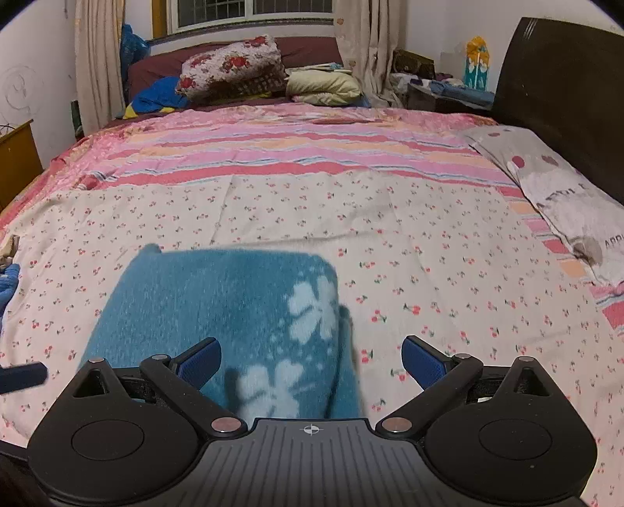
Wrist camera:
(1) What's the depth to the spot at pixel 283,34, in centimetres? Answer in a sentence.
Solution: The distance from the camera to the spot at pixel 283,34 is 152.7 cm.
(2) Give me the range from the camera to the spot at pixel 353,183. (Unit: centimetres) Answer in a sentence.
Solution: Seen from the camera, the spot at pixel 353,183 lies at a depth of 49.5 cm.
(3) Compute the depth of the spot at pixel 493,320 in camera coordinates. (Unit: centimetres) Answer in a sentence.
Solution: From where the picture was taken, the spot at pixel 493,320 is about 28.4 cm away.
